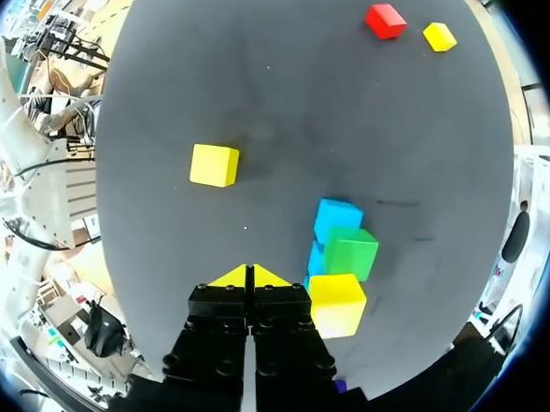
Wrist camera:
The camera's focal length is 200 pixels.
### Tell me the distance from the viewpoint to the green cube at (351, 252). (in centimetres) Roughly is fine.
12

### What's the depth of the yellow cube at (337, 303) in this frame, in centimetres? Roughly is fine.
9

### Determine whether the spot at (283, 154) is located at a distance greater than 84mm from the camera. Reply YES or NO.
YES

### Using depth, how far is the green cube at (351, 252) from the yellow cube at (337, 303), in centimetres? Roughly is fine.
4

